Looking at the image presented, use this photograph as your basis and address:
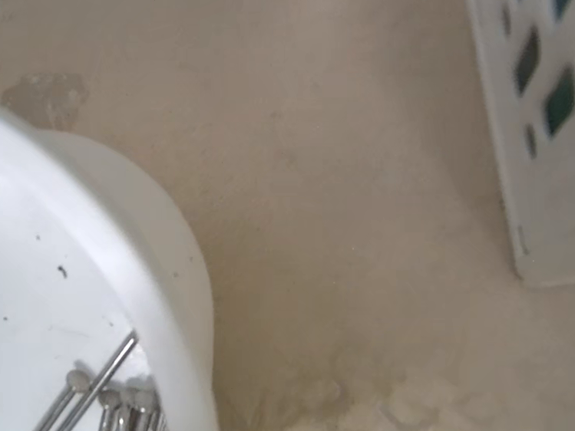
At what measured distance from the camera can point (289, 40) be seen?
16.0 cm

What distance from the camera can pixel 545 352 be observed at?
135 millimetres

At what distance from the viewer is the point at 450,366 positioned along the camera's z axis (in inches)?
5.47

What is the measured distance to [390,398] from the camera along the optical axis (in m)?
0.141

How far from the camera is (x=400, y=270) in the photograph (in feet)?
0.474

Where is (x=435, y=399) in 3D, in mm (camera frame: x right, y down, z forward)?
(36, 43, 139)

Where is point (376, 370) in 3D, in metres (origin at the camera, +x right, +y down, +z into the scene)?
(0.022, 0.038, 0.142)

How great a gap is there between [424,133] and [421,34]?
26 millimetres

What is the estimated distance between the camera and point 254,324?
0.151 meters

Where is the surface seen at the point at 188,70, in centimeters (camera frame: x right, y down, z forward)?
(-3.3, -4.4, 16.7)

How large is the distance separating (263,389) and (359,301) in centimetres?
3.6

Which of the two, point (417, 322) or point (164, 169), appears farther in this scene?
point (164, 169)

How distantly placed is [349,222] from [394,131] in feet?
0.085

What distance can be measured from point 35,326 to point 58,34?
105 mm

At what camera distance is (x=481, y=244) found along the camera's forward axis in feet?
0.464

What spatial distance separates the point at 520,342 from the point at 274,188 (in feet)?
0.236

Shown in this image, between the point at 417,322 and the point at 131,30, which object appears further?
the point at 131,30

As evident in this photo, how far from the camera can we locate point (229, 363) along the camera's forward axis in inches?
5.92

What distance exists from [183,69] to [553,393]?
131 mm

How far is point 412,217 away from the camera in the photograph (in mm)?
146
